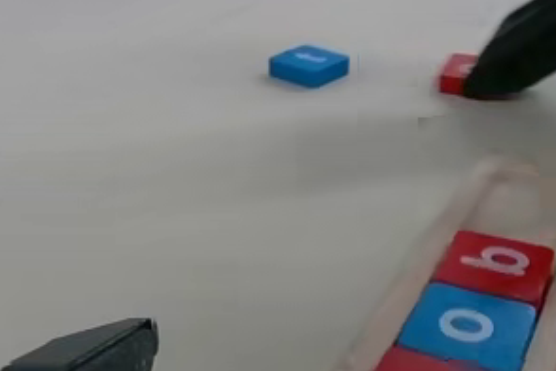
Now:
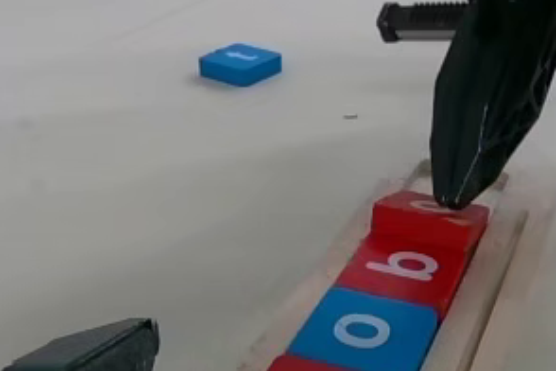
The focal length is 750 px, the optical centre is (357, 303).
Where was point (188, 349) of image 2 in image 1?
[286, 346]
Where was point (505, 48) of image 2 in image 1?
moved
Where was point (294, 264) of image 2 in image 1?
[381, 265]
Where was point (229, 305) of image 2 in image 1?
[321, 305]
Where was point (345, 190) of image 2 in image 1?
[424, 193]
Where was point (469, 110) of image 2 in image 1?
moved
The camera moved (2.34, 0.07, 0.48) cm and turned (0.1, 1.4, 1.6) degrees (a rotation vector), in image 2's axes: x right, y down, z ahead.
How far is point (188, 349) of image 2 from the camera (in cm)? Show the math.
In image 1: (286, 346)
Lens distortion: small
With the camera's turn undone = (286, 346) rotated by (-0.1, -1.4, -1.6) degrees = (269, 350)
Shift in x = 269 - 188 = 81 px
Pixels from centre = 269 - 357 = -88 px
Depth = (focal length * move right - pixels from centre * move ahead) / shift = (750 * 2.34 - (-88) * 0.48) / 81 = (1755 - (-42.24)) / 81 = 1797.24 / 81 = 22.2 cm
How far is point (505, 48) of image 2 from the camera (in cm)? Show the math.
In image 1: it moved, so can't triangulate
Estimated depth: about 22.9 cm
